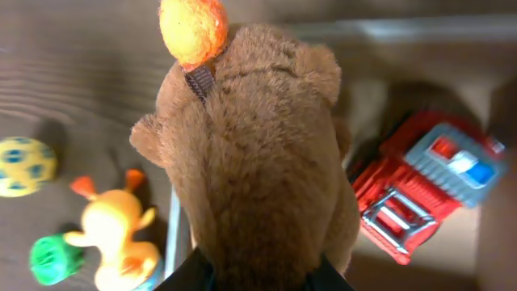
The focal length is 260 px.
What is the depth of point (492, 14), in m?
0.184
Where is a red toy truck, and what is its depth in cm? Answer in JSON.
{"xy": [423, 190], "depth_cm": 13.5}
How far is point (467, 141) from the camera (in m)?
0.130
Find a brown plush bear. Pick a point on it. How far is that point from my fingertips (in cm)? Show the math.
Where the fingertips would meet: pixel (255, 240), depth ≈ 9.5 cm
Brown plush bear: pixel (258, 162), depth ≈ 7.2 cm
Ahead = object depth - fingertip depth = 7.2 - 9.5 = -2.3 cm
Right of the fingertips ≈ 0.1 cm
Down from the fingertips ≈ -3.0 cm
Distance = √(ahead² + right² + down²) = √((-2.3)² + 0.1² + (-3.0)²) = 3.8 cm
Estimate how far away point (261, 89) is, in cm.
8.1
